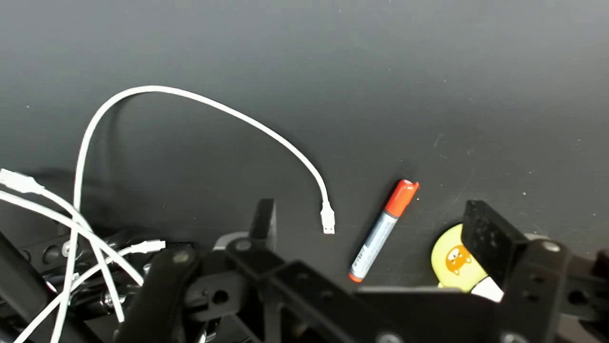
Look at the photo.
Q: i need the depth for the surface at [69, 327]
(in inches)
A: Estimated at 12.3 inches.
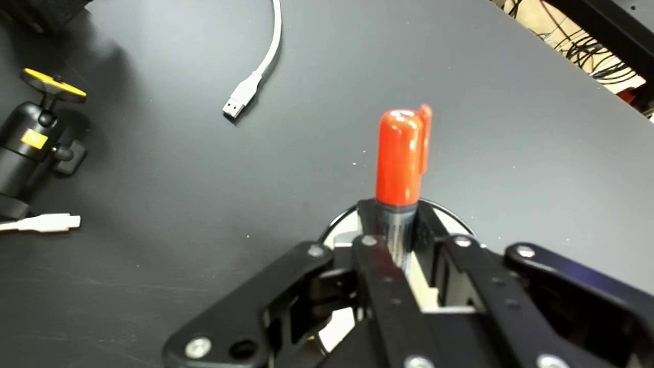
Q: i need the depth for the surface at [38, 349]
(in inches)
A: Estimated at 9.0 inches.
